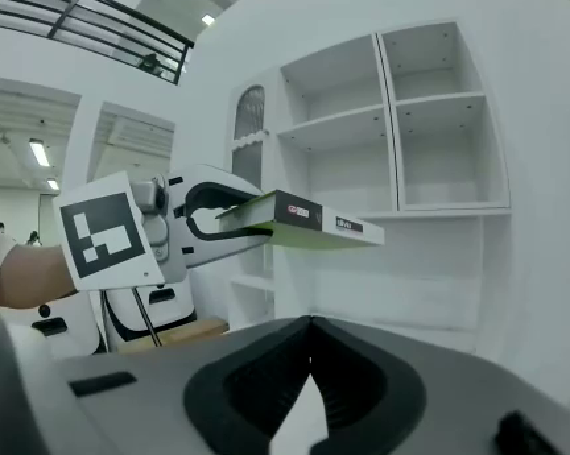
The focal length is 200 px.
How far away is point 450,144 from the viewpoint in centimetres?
53.5

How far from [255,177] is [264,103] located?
31.1 centimetres

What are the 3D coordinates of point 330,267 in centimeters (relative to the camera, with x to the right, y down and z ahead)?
(19.5, 17.3, 83.9)

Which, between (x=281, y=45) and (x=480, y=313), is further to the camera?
(x=281, y=45)

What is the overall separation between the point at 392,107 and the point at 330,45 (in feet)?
1.242

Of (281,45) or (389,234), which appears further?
(281,45)

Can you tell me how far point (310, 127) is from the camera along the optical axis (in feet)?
2.111

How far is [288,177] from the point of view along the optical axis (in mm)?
765

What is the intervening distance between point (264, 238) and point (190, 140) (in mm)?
1819

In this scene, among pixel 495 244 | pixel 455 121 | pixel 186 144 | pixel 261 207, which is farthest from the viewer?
pixel 186 144

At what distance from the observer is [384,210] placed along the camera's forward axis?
70.0cm

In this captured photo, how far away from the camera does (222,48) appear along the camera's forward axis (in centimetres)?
148.8

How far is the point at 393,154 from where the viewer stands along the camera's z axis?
468 millimetres

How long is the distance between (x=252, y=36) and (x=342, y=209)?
1.618 m

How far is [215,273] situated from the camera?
1.313 meters

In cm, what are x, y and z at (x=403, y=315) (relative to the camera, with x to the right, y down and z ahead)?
(44.8, 35.0, 66.0)

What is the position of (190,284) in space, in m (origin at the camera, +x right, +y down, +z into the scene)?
(-0.745, 0.446, 1.501)

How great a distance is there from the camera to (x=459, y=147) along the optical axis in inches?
20.34

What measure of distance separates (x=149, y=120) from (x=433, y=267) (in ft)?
8.781

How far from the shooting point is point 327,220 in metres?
0.224

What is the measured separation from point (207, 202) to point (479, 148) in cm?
74.1

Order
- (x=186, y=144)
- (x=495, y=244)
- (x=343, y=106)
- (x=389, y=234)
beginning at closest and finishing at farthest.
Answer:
(x=495, y=244) < (x=389, y=234) < (x=343, y=106) < (x=186, y=144)

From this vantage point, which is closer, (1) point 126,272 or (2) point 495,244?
(1) point 126,272
